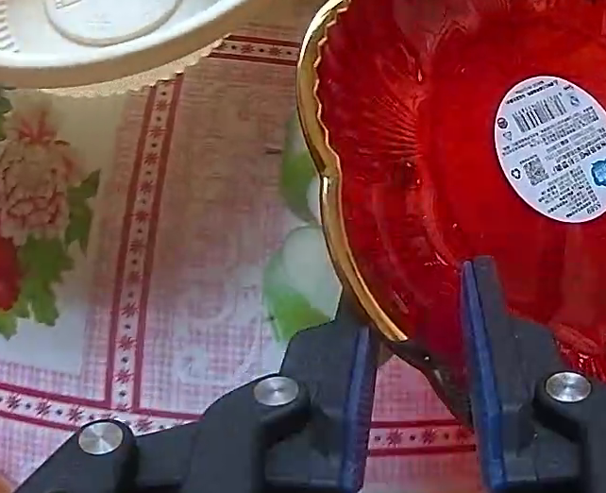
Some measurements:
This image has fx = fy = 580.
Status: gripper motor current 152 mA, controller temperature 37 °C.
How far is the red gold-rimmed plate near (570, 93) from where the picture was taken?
Roughly 6.0 inches.

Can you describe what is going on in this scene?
A black gripper with two blue-lined fingers is positioned around the edge of a red, gold-rimmed dish. The dish sits on a tablecloth printed with flowers and patterned red bands. Part of a cream-coloured object with a scalloped edge shows at the top left.

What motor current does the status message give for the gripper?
The gripper motor current is 152 mA.

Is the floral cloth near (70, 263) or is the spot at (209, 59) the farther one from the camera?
The spot at (209, 59).

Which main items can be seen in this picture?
A red dish, a cream scalloped-edge object, a patterned tablecloth, and gripper fingers.

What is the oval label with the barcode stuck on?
The red dish.

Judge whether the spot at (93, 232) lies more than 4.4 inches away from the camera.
Yes.

